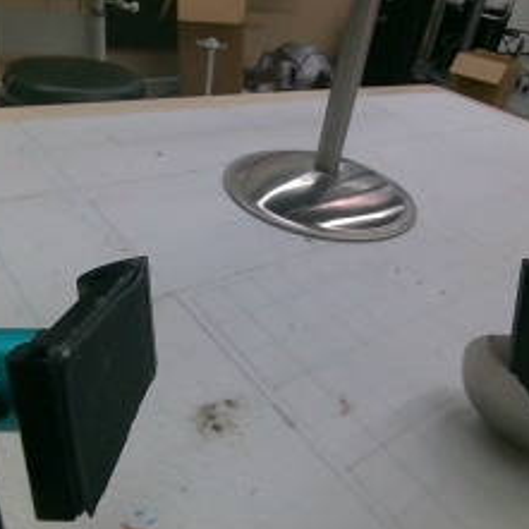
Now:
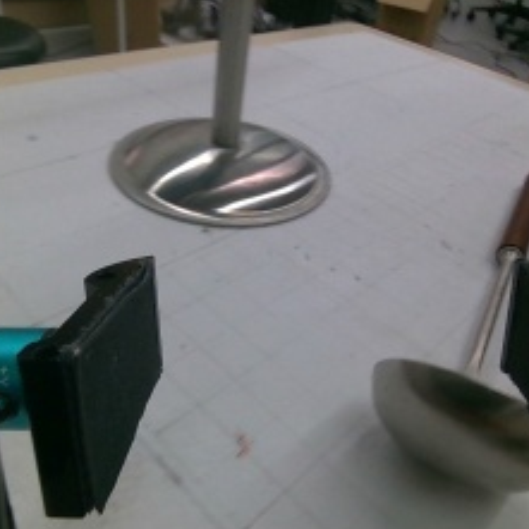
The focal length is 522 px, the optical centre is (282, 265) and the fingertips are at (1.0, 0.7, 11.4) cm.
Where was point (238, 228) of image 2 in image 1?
[336, 241]
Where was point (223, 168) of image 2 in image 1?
[323, 190]
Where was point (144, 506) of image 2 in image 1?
[265, 438]
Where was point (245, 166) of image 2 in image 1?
[342, 190]
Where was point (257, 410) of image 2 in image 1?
[356, 382]
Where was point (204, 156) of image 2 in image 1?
[306, 178]
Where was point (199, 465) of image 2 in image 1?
[309, 416]
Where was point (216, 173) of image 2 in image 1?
[317, 193]
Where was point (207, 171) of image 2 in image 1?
[309, 190]
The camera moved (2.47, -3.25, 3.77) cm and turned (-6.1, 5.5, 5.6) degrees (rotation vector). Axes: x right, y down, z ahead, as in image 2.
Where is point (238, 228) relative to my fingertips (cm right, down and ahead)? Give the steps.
Match in image 1: (336, 241)
Lens distortion: small
With the camera's turn undone = (336, 241) rotated by (6.1, -5.5, -5.6) degrees = (281, 182)
Disparity in y = 182 - 228 = -46 px
Pixels from centre = 182 - 265 = -83 px
Depth = (focal length · move down - pixels from centre · move ahead) / disparity = (522 · (-3.25) - (-83) · 3.77) / (-46) = (-1696.5 - (-312.91)) / (-46) = -1383.59 / (-46) = 30.1 cm
Right of the camera = (x - centre x) · depth / focal length = (238 - 282) · 30.1 / 522 = -2.5 cm
Down from the camera = (y - centre y) · depth / focal length = (228 - 265) · 30.1 / 522 = -2.1 cm
From the fingertips = (right, down, depth) - fingertips = (-2.5, -2.1, 30.1) - (1.0, 0.7, 11.4) = (-3.5, -2.8, 18.7) cm
If I closed now, would that point be between the fingertips? no
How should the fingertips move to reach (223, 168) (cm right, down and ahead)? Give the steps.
Match in image 1: (323, 190)
Lens distortion: small
With the camera's turn undone = (323, 190) rotated by (6.1, -5.5, -5.6) degrees = (263, 131)
Disparity in x = 263 - 223 = 40 px
Pixels from centre = 263 - 282 = -19 px
Depth = (focal length · move right - pixels from centre · move ahead) / disparity = (522 · 2.47 - (-19) · 3.77) / 40 = (1289.34 - (-71.63)) / 40 = 1360.97 / 40 = 34.0 cm
Right of the camera = (x - centre x) · depth / focal length = (223 - 282) · 34.0 / 522 = -3.8 cm
Down from the camera = (y - centre y) · depth / focal length = (168 - 265) · 34.0 / 522 = -6.3 cm
From the fingertips = (right, down, depth) - fingertips = (-3.8, -6.3, 34.0) - (1.0, 0.7, 11.4) = (-4.8, -7.0, 22.6) cm
If I closed now, would that point be between the fingertips? no
